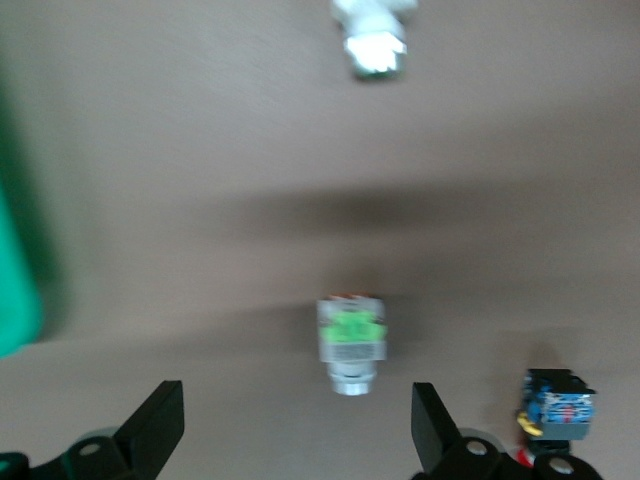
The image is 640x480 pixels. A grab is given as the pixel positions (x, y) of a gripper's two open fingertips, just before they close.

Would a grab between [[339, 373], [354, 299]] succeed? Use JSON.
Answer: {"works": false, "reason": "too_narrow"}

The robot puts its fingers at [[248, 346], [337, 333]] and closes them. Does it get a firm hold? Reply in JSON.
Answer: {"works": false, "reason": "finger_hits_object"}

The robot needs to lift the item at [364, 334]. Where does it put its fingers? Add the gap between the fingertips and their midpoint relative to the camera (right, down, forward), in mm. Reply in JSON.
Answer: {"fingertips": [[306, 340], [391, 338]], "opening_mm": 59, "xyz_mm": [18, 65, 265]}

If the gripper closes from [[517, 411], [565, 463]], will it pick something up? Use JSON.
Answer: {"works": false, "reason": "slips"}

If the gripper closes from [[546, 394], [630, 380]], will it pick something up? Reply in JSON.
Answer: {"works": false, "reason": "finger_hits_object"}

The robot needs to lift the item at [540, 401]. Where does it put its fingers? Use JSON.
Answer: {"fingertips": [[492, 418], [600, 406]]}

